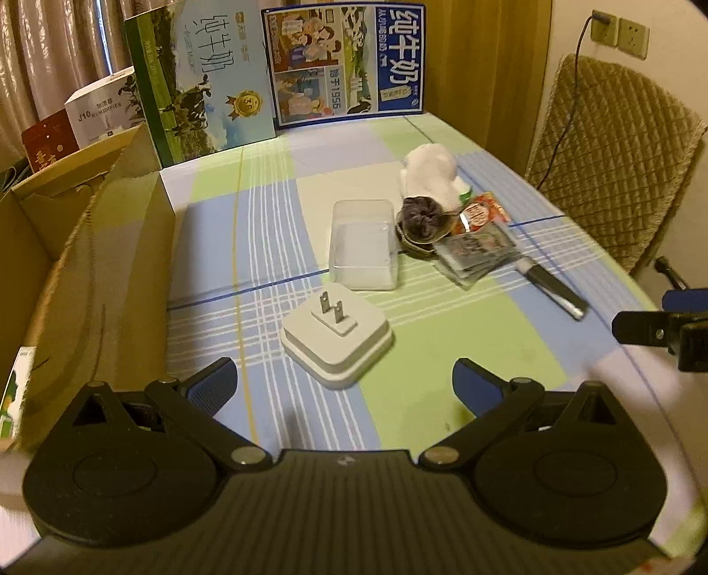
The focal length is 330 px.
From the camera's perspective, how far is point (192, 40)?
0.347 meters

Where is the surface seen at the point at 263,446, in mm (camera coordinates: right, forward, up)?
(-52, 185, -105)

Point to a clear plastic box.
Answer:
[363,243]

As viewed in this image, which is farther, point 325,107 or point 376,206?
point 325,107

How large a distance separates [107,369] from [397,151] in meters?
0.449

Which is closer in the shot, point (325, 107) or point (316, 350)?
point (316, 350)

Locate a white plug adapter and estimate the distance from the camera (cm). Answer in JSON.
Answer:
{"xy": [337, 337], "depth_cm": 21.1}

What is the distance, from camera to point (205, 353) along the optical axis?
0.238 meters

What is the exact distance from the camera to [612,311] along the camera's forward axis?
23.6 cm

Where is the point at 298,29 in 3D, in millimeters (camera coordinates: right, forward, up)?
(-78, 420, 409)

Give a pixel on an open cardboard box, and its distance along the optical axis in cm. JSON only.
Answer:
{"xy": [66, 247], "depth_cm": 12.1}

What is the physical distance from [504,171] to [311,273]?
1.049 feet

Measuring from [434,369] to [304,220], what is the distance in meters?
0.209

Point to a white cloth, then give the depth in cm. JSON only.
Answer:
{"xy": [431, 170], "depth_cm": 33.2}

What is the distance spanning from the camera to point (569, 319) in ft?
0.780

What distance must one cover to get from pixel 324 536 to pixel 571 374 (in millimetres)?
241

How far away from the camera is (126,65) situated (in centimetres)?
89.6

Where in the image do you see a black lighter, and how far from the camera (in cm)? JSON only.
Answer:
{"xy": [555, 288], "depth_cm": 25.2}

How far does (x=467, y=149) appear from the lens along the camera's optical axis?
18.18 inches

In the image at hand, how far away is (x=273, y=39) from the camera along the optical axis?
422 mm

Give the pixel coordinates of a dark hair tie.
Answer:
(421, 217)

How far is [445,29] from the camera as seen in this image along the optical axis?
0.546 metres
